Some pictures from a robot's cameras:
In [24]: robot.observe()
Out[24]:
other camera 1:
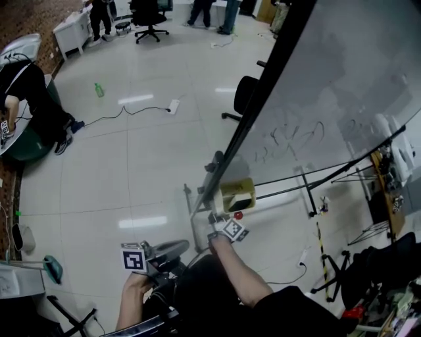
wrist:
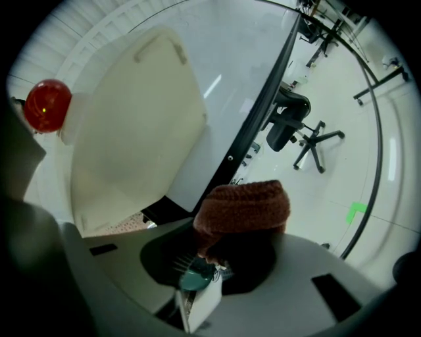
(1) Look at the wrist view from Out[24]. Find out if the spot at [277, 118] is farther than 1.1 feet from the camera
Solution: Yes
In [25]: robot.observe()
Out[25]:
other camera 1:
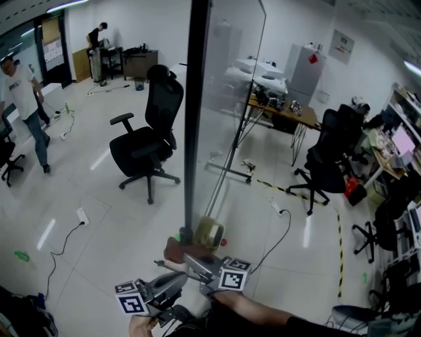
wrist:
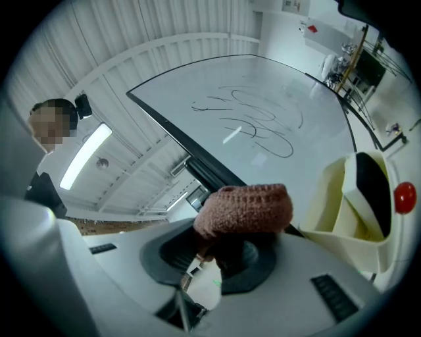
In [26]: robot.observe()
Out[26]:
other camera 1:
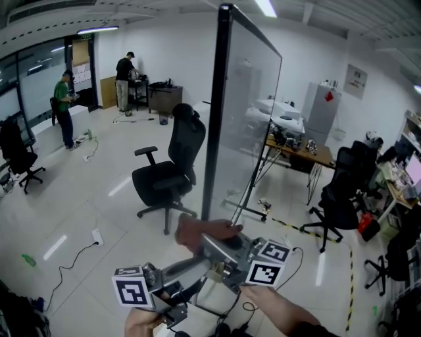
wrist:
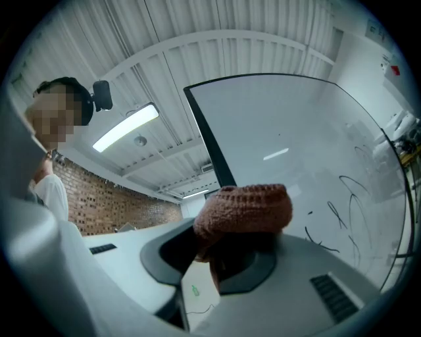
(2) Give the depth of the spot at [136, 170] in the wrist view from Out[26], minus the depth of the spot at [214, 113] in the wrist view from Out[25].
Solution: 6.0 feet
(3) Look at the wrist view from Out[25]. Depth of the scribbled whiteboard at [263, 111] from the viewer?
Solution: 0.6 feet
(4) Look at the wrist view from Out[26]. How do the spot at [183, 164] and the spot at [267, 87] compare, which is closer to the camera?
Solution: The spot at [267, 87]
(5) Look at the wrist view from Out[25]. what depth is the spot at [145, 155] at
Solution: 6.3 feet
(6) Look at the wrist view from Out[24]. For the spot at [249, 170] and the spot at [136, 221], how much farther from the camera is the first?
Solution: 3.2 feet
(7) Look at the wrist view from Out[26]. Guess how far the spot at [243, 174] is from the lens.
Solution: 0.4 feet
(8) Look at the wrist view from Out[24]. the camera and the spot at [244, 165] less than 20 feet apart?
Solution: Yes
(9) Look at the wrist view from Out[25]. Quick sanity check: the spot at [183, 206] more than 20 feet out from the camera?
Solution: No
